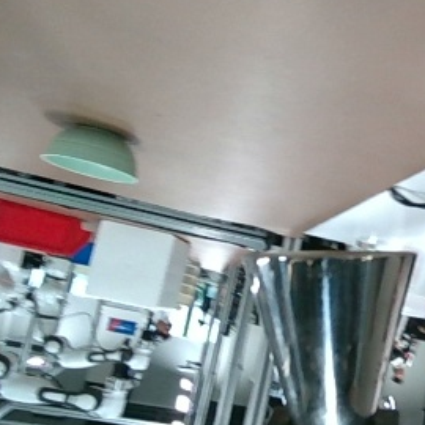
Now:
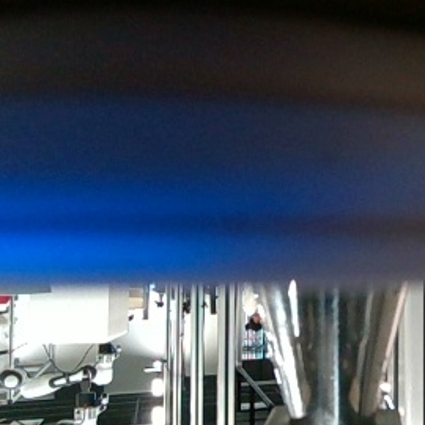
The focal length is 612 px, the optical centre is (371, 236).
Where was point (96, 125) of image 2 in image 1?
out of view
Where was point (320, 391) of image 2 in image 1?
moved
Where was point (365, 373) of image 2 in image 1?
moved
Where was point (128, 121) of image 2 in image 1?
out of view
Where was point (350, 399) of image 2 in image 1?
moved
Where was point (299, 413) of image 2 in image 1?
moved
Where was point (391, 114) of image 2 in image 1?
out of view
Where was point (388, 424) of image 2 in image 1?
on the gripper
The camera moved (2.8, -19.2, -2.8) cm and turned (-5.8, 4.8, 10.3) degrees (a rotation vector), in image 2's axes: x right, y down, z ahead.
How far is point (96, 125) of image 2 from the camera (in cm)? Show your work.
Match in image 1: out of view, so can't triangulate
Depth ≈ 3.7 cm
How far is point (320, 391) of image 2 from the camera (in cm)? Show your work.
Match in image 1: it moved, so can't triangulate
Depth ≈ 13.0 cm
